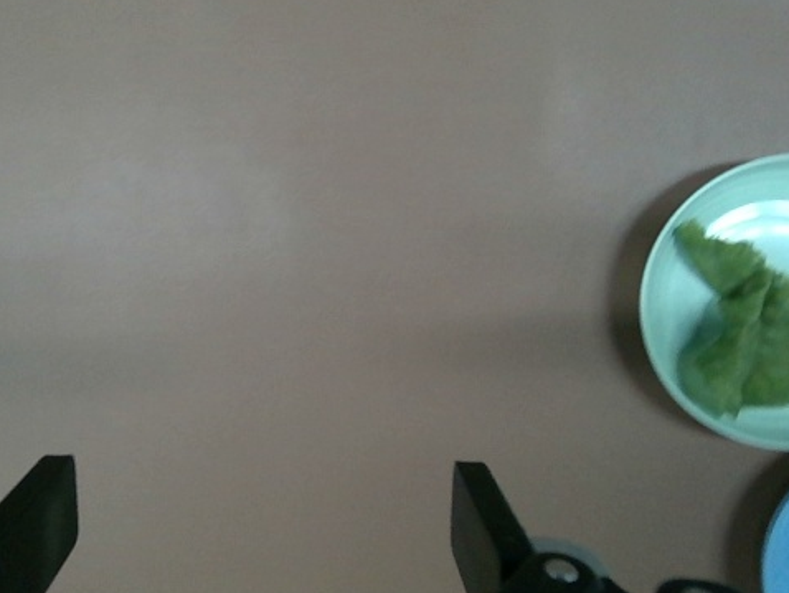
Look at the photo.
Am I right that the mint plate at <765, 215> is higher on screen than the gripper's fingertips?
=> Yes
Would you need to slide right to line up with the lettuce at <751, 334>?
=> Yes
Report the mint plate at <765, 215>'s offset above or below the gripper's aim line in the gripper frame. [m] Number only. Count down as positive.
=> -0.062
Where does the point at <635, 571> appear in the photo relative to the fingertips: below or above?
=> Below
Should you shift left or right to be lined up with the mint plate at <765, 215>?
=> right
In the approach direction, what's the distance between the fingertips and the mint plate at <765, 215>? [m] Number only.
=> 0.281
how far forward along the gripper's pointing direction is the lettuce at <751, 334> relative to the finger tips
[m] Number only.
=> 0.263
